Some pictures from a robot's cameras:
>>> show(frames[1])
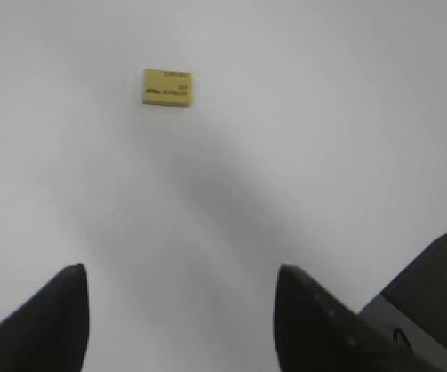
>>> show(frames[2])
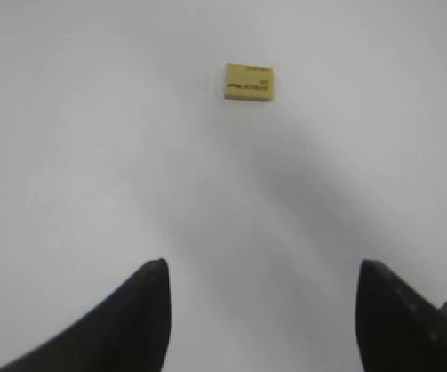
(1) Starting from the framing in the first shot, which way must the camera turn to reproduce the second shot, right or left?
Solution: left
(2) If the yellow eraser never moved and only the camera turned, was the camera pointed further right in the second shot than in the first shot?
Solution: no
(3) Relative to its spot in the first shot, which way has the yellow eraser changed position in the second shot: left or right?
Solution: right
